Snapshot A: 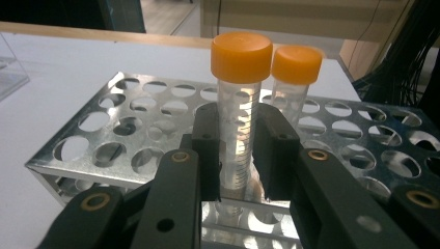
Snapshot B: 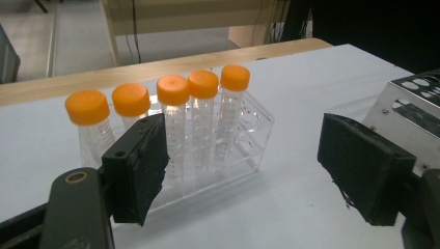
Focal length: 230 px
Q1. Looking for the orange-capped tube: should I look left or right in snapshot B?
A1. Left.

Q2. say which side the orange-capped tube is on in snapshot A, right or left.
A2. Right.

